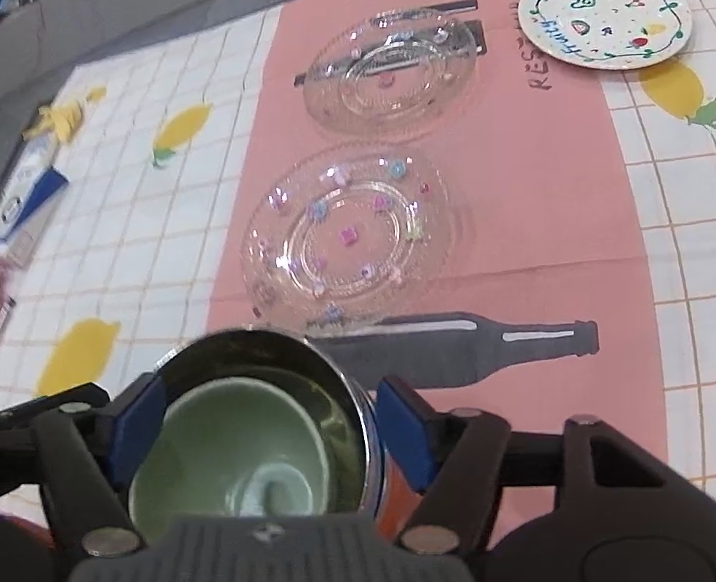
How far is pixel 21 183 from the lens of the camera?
529mm

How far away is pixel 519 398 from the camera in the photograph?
27.6 cm

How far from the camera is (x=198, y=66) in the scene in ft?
1.79

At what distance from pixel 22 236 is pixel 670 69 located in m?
0.61

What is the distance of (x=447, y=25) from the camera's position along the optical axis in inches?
16.43

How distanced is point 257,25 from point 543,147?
14.26 inches

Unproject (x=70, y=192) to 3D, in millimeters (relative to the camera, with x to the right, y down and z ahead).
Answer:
(-312, -107, 530)

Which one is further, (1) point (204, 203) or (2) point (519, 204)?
(1) point (204, 203)

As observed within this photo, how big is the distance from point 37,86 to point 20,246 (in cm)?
173.1

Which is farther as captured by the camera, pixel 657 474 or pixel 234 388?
pixel 234 388

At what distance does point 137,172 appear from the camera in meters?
0.49

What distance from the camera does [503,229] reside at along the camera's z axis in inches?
12.75

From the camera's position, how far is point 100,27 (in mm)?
1569

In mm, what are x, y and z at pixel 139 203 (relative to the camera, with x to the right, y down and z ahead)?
(-200, -80, 469)

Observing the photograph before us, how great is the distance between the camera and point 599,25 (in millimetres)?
358

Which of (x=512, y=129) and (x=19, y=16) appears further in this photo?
(x=19, y=16)

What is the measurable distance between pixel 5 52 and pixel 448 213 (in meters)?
2.12

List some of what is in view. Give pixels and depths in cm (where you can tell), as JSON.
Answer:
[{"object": "painted plate", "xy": [605, 15], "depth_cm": 36.1}, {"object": "glass plate", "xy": [349, 234]}, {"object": "steel bowl", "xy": [317, 369], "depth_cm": 22.0}]
